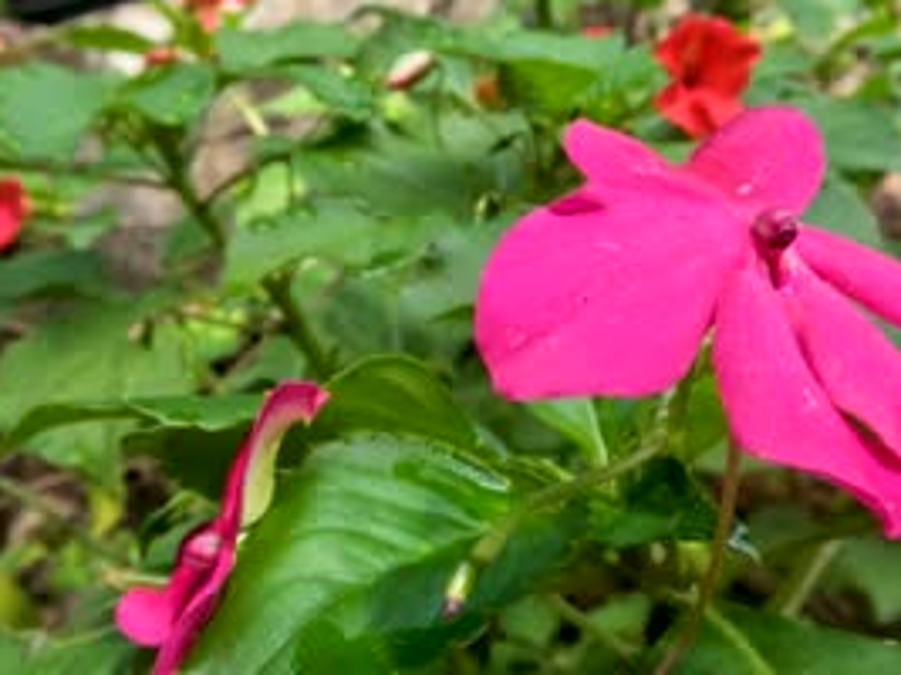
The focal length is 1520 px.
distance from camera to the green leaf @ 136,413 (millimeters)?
Maybe 132 millimeters.
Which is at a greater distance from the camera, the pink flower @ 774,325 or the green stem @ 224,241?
I'd go with the green stem.
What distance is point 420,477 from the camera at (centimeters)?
Estimated at 13.1 centimeters.
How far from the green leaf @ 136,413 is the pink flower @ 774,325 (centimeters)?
Straight line: 5.5 centimeters.
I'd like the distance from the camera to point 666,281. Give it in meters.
About 0.118 meters.
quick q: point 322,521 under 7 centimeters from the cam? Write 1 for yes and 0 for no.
0
